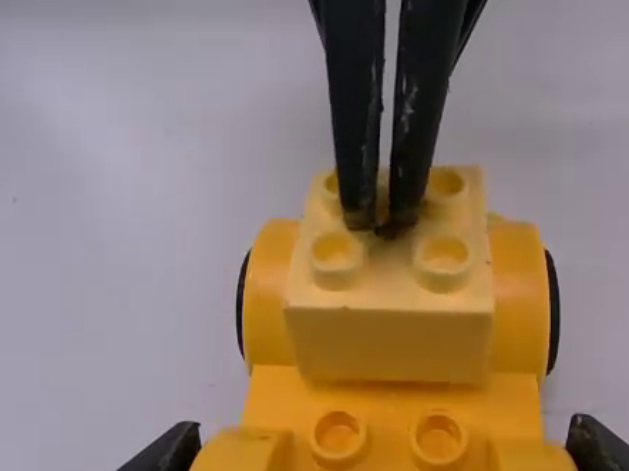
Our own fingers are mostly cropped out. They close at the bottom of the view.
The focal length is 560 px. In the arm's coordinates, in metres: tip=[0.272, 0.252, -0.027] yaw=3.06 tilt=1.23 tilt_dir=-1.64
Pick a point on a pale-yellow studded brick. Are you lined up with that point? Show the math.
Pale-yellow studded brick: pixel (390, 343)
Where the gripper would land if lowered straight down: (385, 451)
Error right in the image ≈ 0.001 m
Error up in the image ≈ 0.008 m
Image right, in the arm's axes = (cos(yaw), sin(yaw)) = (cos(3.06), sin(3.06)) = (-0.997, 0.082)
Image up, in the arm's axes = (-sin(yaw), cos(yaw)) = (-0.082, -0.997)
Move = error right × image right + error up × image up = 0.001 × (-0.997, 0.082) + 0.008 × (-0.082, -0.997) = (-0.002, -0.008) m
New position = tip + move = (0.272, 0.252) + (-0.002, -0.008) = (0.270, 0.244) m
Length of the move = √((-0.002)² + (-0.008)²) = 0.008 m
Lined up (within 0.02 m)? 0.008 < 0.02, so yes
